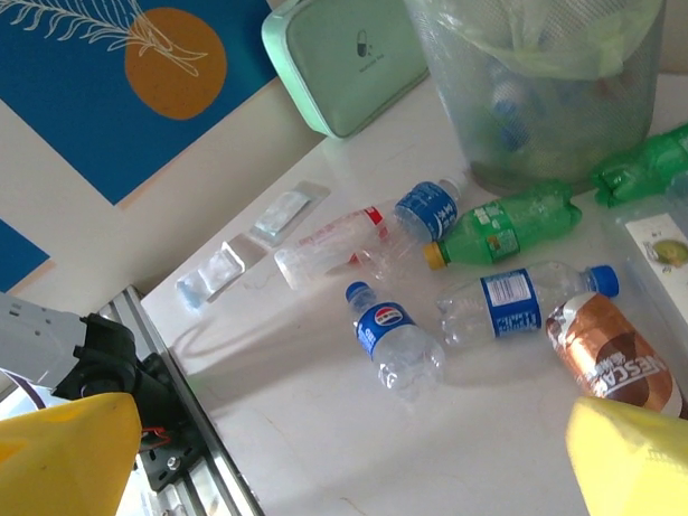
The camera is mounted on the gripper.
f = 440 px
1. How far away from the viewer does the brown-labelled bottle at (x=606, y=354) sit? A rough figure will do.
Roughly 31 centimeters
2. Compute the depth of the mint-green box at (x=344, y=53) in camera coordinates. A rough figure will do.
Roughly 71 centimeters
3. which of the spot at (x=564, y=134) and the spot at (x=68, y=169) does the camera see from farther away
The spot at (x=68, y=169)
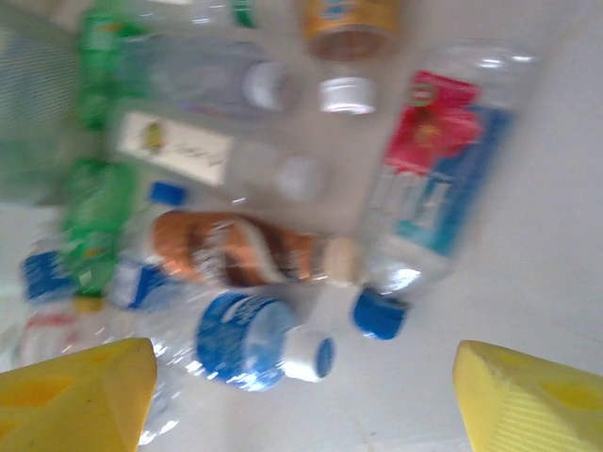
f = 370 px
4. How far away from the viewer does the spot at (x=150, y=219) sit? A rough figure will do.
Roughly 32 centimeters
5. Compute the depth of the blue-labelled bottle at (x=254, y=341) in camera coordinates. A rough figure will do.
Roughly 24 centimeters
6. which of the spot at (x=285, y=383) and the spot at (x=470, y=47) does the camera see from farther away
The spot at (x=285, y=383)
